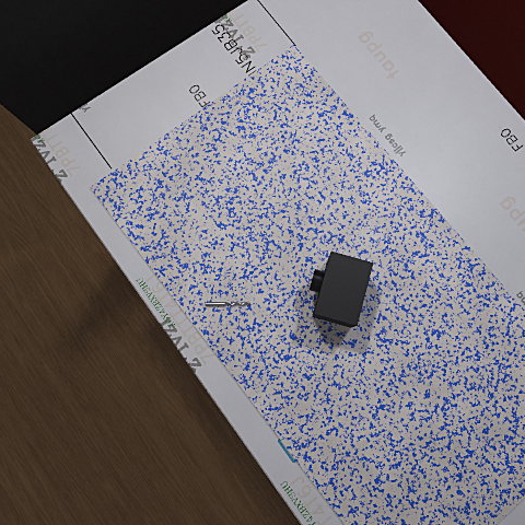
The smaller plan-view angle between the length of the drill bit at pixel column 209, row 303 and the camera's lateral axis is 0 deg.
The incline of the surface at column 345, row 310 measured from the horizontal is 0 deg.
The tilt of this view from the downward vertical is 11 deg.
